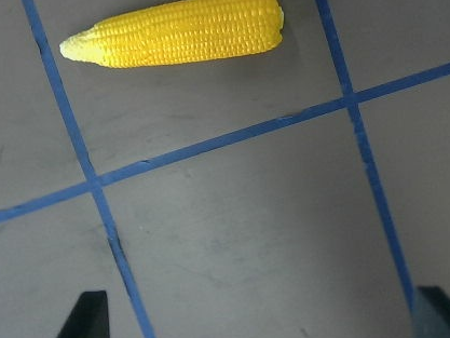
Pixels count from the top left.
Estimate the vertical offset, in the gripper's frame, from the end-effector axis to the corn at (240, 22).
up: 10.9 cm
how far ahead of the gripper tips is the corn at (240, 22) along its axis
roughly 23.6 cm
